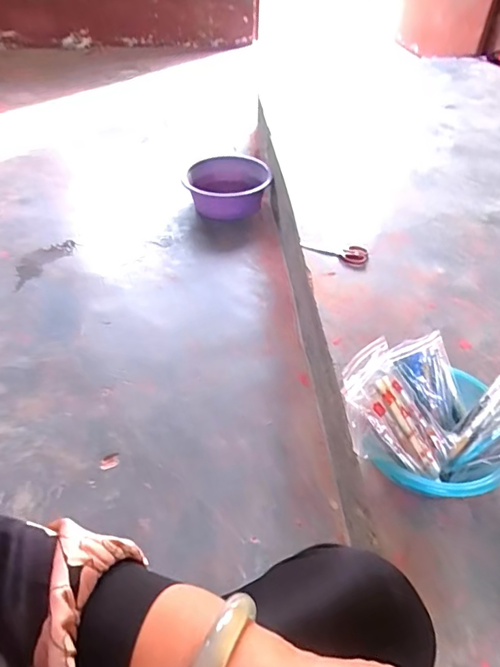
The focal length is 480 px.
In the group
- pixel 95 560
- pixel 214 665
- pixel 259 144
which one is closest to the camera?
pixel 214 665

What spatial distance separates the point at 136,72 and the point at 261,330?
1.962m

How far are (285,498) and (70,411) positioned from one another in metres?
0.489

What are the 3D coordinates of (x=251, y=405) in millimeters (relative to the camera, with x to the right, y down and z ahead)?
(2, 152, 1019)

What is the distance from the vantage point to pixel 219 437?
3.191ft

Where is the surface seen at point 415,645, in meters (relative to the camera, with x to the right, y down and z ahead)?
(0.127, 0.239, 0.369)

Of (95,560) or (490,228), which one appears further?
(490,228)

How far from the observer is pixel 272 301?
4.102 ft

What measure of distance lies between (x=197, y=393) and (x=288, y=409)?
200 millimetres

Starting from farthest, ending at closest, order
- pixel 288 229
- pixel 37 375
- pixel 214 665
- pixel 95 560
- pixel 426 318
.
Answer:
pixel 288 229 → pixel 37 375 → pixel 426 318 → pixel 95 560 → pixel 214 665

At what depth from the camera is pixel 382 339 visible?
754mm

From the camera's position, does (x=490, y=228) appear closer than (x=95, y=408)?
No

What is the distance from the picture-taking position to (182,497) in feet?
2.981

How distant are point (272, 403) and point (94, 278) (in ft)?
2.091

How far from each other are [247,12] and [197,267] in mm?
1706

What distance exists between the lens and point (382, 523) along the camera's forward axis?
2.199 ft

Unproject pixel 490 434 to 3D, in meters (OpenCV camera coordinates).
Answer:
(0.324, 0.137, 0.651)

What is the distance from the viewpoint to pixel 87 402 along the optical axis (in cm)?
104.8

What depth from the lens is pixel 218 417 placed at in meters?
1.001

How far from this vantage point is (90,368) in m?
1.087

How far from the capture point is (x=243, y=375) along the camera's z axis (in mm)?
1076

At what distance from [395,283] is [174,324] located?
536 millimetres
